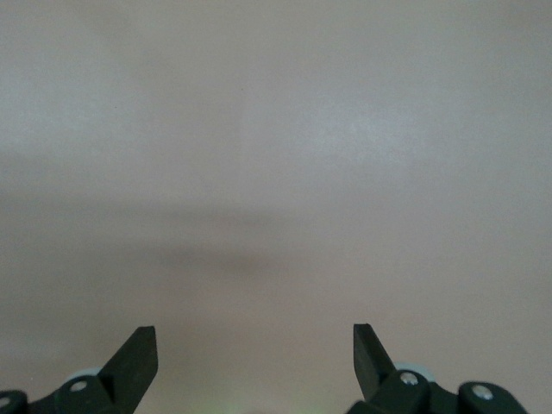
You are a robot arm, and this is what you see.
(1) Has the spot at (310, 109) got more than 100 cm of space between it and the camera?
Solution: nope
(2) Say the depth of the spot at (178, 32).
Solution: approximately 60.6 cm
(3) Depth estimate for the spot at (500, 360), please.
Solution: approximately 64.0 cm
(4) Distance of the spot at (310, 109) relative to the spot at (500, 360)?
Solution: approximately 60.3 cm
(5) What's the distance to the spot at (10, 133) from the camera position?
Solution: approximately 65.0 cm
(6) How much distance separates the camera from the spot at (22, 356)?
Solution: approximately 70.8 cm
